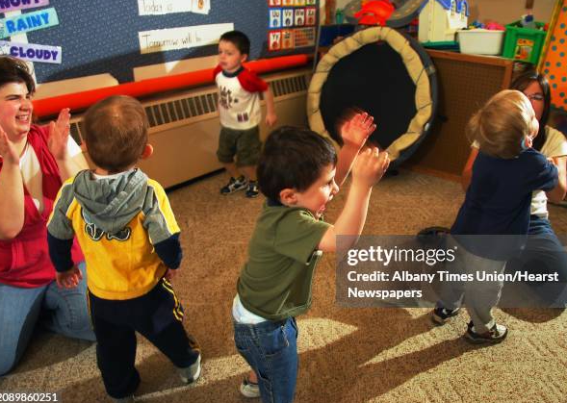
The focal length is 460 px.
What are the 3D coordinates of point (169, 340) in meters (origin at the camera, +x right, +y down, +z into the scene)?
(-0.33, 0.41, 1.36)

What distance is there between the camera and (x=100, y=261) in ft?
3.90

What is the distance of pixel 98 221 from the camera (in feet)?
3.61

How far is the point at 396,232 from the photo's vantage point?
92.6 inches

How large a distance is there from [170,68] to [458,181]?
187 cm

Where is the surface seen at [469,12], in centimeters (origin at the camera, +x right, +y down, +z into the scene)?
(127, -129, 315)

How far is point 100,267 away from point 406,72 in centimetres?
216

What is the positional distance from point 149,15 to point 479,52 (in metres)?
1.84

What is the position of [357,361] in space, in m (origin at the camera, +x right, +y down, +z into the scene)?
(0.26, 0.55, 1.59)

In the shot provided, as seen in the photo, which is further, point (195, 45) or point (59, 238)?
point (195, 45)

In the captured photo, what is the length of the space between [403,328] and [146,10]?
202cm

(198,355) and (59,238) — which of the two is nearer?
(59,238)

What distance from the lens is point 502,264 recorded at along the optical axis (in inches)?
60.1

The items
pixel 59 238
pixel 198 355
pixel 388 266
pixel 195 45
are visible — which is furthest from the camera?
pixel 195 45

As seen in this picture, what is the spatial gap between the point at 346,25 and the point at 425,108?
1.03 m

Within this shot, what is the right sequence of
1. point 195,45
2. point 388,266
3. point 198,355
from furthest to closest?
point 195,45 → point 388,266 → point 198,355

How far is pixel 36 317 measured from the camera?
5.37ft

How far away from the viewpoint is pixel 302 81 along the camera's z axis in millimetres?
3373

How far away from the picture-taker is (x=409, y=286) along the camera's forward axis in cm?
200

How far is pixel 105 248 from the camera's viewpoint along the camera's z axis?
3.82 ft

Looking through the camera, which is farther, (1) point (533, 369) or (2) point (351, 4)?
(2) point (351, 4)

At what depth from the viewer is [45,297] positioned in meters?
1.65

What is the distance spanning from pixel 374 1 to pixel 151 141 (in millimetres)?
1647
